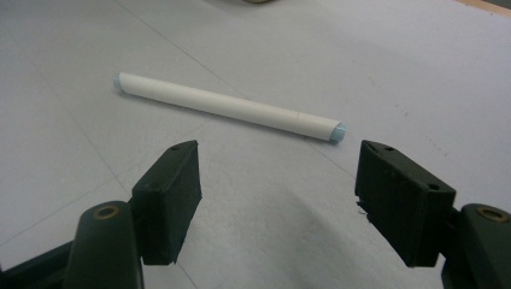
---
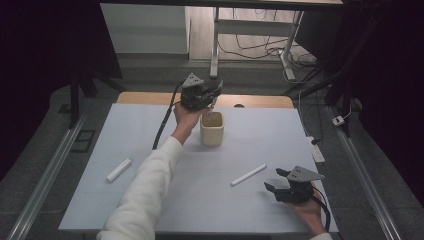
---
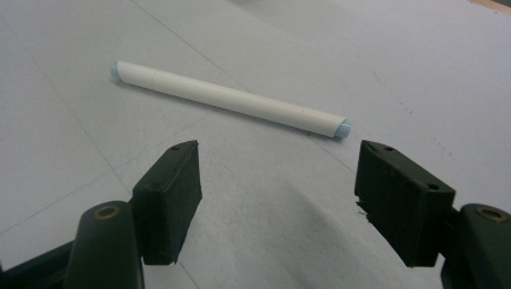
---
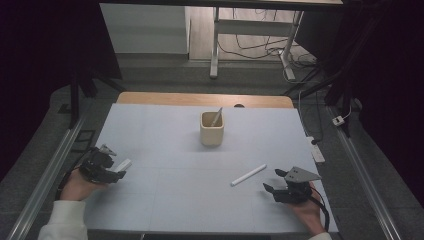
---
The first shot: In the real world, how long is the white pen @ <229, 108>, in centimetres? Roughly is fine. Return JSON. {"answer_cm": 15}
